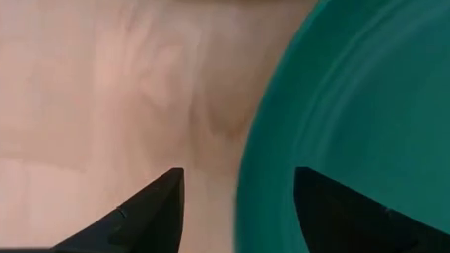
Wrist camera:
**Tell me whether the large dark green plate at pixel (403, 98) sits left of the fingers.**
No

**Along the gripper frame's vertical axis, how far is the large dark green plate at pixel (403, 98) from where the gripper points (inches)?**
up by 0.9

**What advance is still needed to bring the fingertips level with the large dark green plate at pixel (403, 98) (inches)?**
1.3

